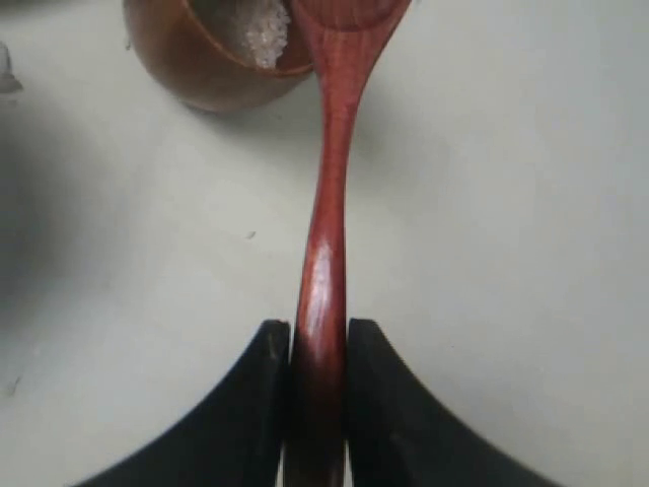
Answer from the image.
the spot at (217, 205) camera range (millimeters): 240
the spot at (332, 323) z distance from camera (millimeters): 103
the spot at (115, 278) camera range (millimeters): 219
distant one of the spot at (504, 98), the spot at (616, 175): spot at (616, 175)
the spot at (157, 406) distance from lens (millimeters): 232
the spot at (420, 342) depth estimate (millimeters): 311
